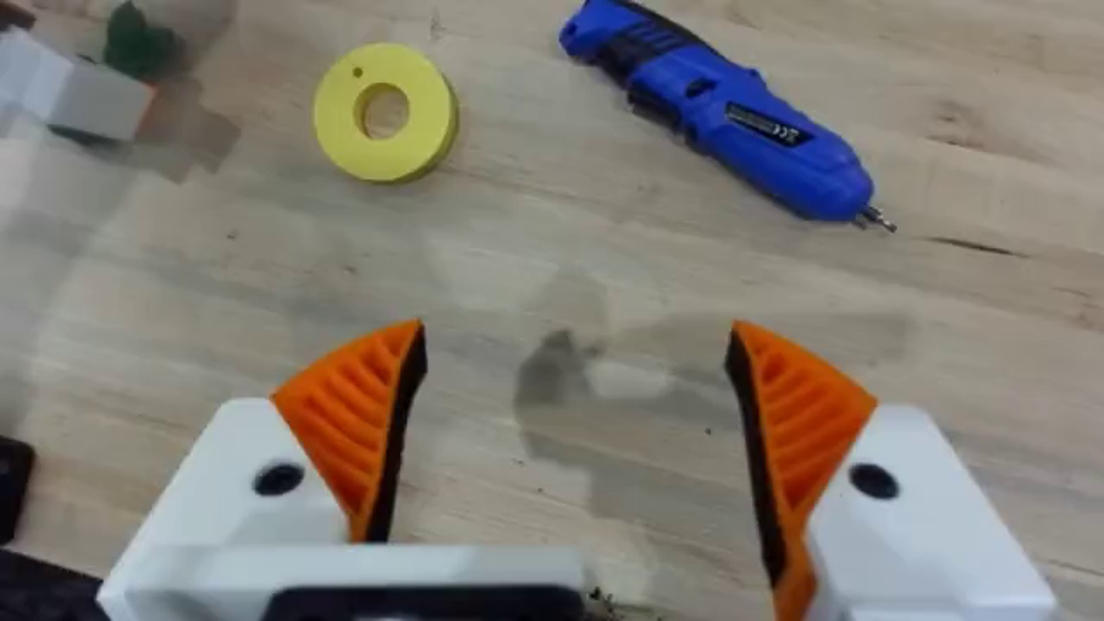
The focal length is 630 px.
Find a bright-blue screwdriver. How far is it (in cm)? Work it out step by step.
Pixel: (716, 106)
Edges: (710, 156), (762, 78)
Size in pixels = √((762 - 710)² + (156 - 78)²) = 94 px
Real size ≈ 5.3 cm
Depth = focal length · real size / size in pixels = 630 · 5.3 / 94 = 35.5 cm
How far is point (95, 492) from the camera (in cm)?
42.5
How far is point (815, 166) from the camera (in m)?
0.358
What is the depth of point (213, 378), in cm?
42.2
